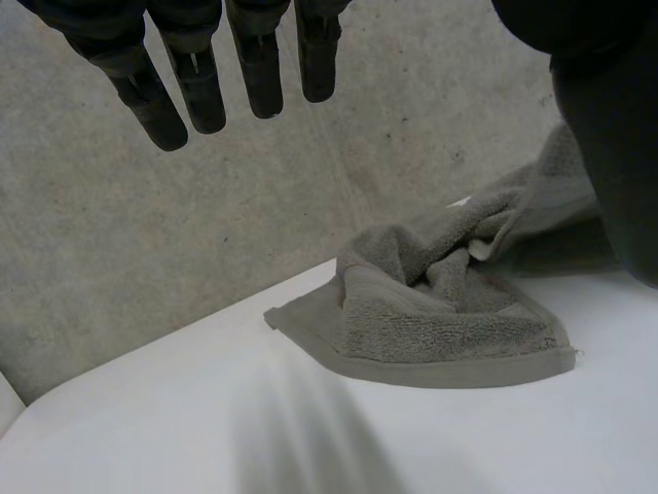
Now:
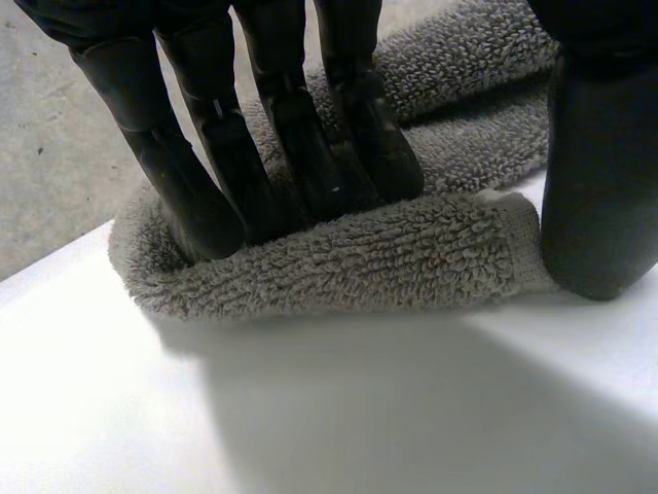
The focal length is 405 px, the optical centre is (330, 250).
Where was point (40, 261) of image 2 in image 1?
[211, 317]
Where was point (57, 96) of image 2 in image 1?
[243, 204]
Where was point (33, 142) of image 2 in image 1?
[223, 234]
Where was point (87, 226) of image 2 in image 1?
[244, 295]
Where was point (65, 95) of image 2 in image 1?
[249, 204]
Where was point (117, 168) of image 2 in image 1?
[272, 255]
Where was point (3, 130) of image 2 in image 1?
[207, 225]
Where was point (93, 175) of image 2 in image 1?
[255, 259]
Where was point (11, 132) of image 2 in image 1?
[212, 227]
